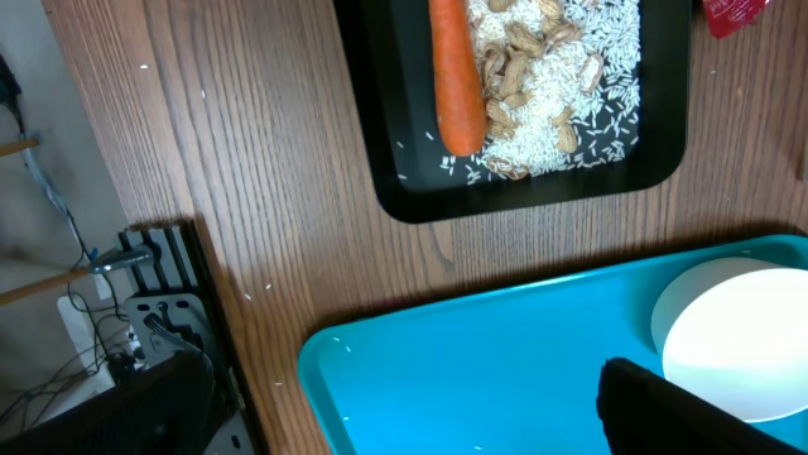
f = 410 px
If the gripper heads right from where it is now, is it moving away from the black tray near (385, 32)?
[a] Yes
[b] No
[a]

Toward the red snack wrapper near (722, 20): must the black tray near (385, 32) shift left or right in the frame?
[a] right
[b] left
[a]

